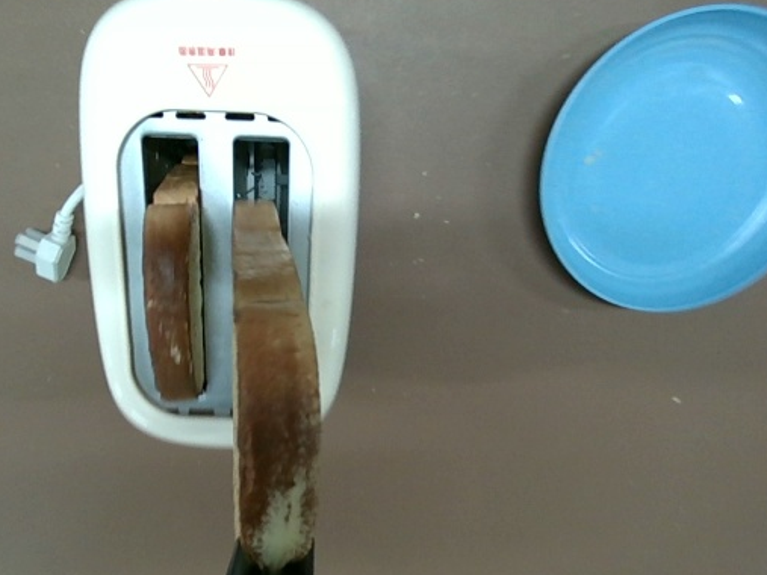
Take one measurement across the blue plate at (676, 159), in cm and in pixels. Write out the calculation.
Actual size ≈ 19.8 cm
Edges: (664, 17), (664, 312)
Apparent size = 312 − 17 = 295 px
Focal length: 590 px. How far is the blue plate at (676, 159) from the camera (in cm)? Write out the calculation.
Distance from the camera = focal length × actual size / apparent size = 590 × 19.8 / 295 = 39.6 cm
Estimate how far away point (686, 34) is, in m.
0.372
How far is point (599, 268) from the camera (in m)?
0.430
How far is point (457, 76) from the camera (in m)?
0.397
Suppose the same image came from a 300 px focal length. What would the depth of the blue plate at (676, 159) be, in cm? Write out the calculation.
Distance from the camera = focal length × actual size / apparent size = 300 × 19.8 / 295 = 20.1 cm
